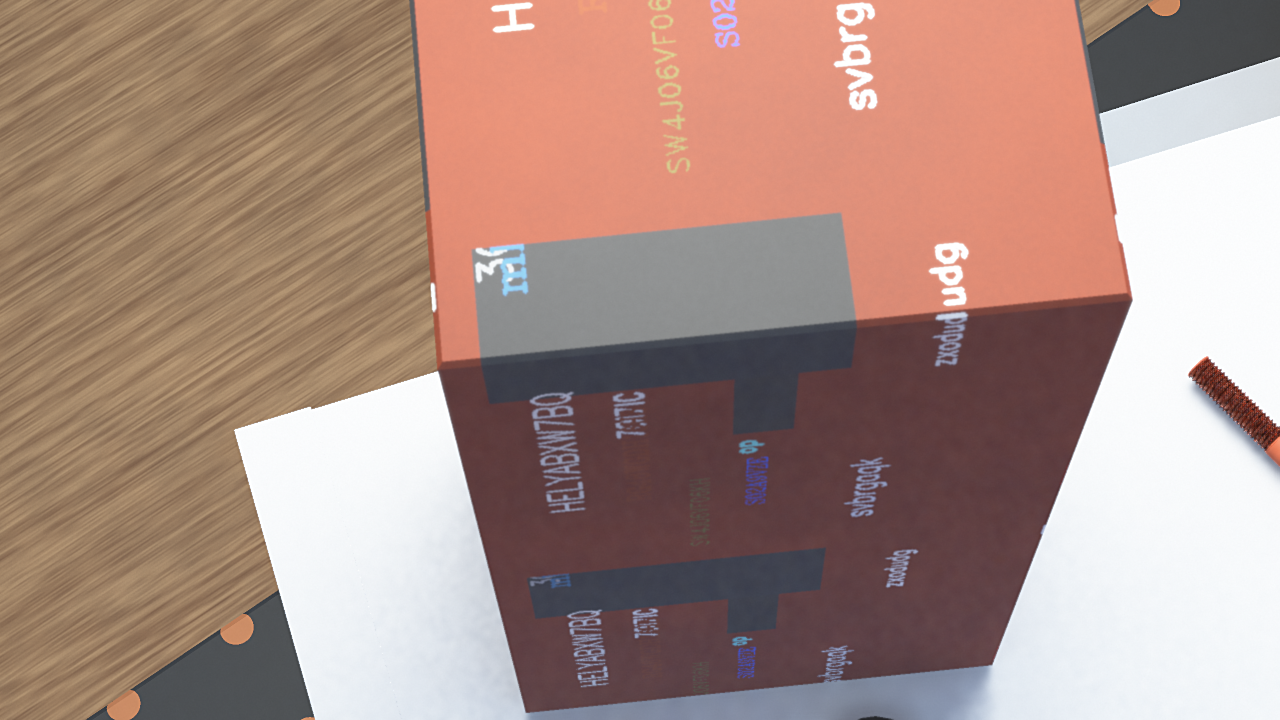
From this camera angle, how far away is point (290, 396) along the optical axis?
1659 mm

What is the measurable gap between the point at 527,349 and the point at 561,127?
32 millimetres

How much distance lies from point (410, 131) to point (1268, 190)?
1.209 metres

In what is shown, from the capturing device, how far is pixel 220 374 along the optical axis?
166.5 cm

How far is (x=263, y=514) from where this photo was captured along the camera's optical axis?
1.748 ft

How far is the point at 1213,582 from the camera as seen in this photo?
0.524 m

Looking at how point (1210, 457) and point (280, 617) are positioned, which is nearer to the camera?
point (1210, 457)

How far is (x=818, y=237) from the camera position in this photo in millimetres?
351

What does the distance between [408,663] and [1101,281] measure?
215 millimetres

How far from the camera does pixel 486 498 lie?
0.395m

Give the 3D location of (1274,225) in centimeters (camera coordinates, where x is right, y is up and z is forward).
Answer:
(13.2, 2.8, 55.2)

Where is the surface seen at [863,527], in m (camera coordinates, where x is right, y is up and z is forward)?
(0.036, -0.027, 0.427)

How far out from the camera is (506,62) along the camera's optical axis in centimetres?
36.1

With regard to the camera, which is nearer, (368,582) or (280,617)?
(368,582)

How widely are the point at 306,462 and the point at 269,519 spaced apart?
14 millimetres

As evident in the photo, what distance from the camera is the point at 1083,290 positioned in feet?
1.138

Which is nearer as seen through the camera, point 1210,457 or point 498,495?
point 498,495
